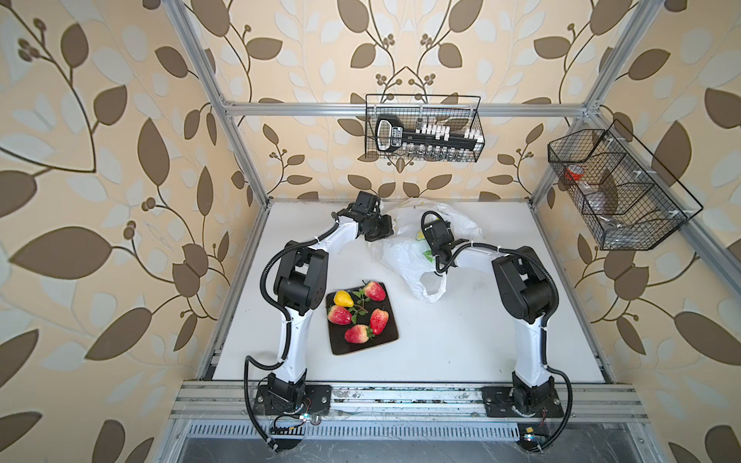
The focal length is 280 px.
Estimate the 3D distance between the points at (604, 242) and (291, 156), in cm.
102.6
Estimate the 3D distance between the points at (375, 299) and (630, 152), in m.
0.831
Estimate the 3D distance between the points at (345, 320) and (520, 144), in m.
0.881
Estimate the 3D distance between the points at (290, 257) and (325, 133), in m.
0.594
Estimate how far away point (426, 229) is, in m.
0.854
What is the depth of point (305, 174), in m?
1.169
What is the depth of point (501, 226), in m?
1.136
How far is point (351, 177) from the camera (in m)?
1.183
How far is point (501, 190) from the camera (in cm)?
122.0
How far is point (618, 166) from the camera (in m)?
0.785
